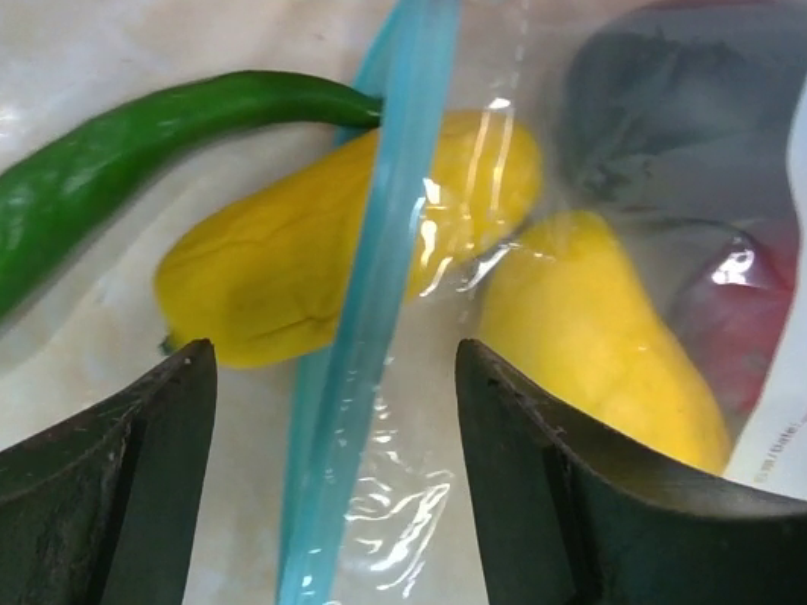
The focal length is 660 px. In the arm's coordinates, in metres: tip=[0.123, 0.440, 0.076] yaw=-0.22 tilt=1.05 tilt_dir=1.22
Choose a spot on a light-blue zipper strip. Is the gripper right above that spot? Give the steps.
Light-blue zipper strip: at (412, 53)
Where the gripper would land: (335, 353)
Gap right in the image ≈ 0.012 m
Gap up in the image ≈ 0.063 m
Image right, in the arm's axes = (cos(yaw), sin(yaw)) = (cos(-0.22), sin(-0.22)) = (0.976, -0.218)
Image up, in the arm's axes = (-sin(yaw), cos(yaw)) = (0.218, 0.976)
Move = gap right × image right + gap up × image up = 0.012 × (0.976, -0.218) + 0.063 × (0.218, 0.976) = (0.025, 0.059) m
New position = tip + move = (0.123, 0.440) + (0.025, 0.059) = (0.148, 0.499) m
Distance to move = √(0.025² + 0.059²) = 0.064 m
Lined up (within 0.02 m)? 0.064 ≥ 0.02, so no
